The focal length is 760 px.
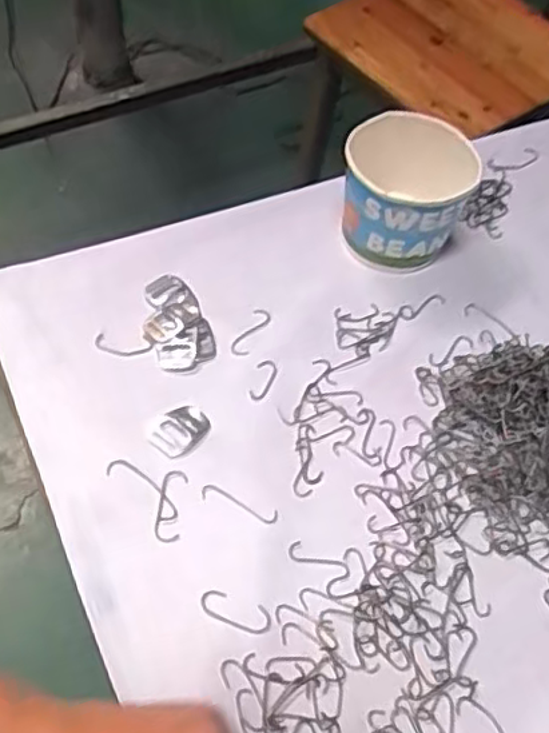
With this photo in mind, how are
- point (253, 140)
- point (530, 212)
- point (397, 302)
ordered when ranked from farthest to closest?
point (253, 140) → point (530, 212) → point (397, 302)

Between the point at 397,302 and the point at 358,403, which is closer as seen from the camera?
the point at 358,403

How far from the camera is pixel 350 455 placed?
0.49 meters

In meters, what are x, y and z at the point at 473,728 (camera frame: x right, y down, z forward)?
(0.109, 0.198, 0.395)

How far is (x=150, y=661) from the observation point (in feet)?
1.31

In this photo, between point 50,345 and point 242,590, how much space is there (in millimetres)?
221

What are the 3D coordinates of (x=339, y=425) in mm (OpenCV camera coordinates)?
(43, 40, 503)

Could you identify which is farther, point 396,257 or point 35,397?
point 396,257

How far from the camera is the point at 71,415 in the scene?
0.50 metres

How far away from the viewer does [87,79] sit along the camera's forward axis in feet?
6.58

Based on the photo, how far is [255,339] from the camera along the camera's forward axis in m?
0.54

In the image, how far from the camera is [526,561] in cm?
45.4

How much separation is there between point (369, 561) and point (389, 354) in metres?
0.16

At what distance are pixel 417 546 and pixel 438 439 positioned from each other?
0.260 ft

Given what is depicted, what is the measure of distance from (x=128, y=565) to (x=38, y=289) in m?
0.23

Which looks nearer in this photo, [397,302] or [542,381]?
[542,381]

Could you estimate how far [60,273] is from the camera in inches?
22.22

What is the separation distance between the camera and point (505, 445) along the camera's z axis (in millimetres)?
493

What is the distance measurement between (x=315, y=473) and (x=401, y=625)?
0.11 metres

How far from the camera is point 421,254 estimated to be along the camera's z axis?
1.877 feet

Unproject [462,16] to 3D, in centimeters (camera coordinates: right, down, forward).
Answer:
(25.1, -46.1, 108.1)

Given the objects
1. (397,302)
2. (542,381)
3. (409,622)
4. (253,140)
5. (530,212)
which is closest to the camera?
(409,622)

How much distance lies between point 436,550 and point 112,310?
27.5 centimetres
